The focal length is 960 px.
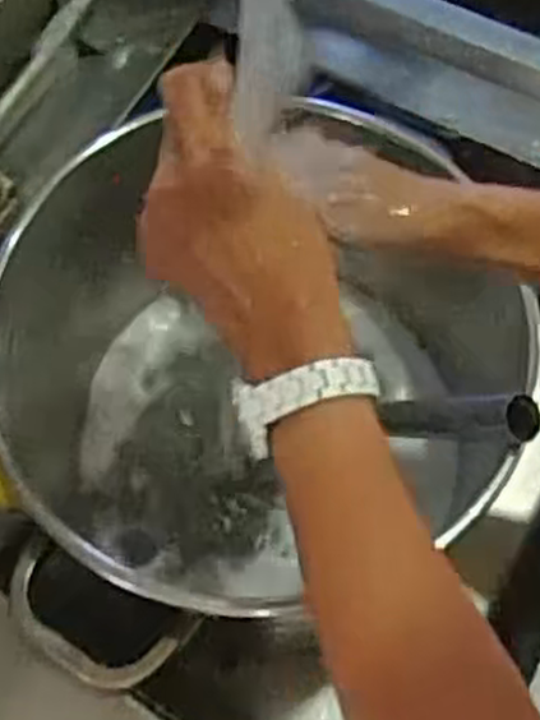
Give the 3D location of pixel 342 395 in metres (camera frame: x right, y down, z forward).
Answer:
(0.027, 0.012, 0.368)

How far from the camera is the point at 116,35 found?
65.4 cm

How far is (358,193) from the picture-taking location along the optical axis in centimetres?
41.7

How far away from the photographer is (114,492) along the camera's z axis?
72.2cm

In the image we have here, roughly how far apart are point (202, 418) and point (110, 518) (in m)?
0.098

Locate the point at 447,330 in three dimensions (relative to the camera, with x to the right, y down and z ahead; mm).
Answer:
(139, -25, 758)

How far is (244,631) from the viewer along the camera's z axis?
2.288ft

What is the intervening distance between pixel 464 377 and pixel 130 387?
0.854ft

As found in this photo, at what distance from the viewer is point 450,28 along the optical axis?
2.048 feet

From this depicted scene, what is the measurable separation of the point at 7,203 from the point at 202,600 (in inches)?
10.84

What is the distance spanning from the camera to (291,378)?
14.55 inches

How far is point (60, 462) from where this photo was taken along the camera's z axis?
28.28 inches

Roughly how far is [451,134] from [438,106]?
2.1cm

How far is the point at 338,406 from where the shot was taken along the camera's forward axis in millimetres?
369

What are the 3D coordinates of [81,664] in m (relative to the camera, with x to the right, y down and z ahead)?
(-0.097, 0.153, 0.524)

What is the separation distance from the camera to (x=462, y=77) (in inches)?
24.47

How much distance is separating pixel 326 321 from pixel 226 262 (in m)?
0.056

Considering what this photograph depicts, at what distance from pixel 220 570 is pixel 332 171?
376mm
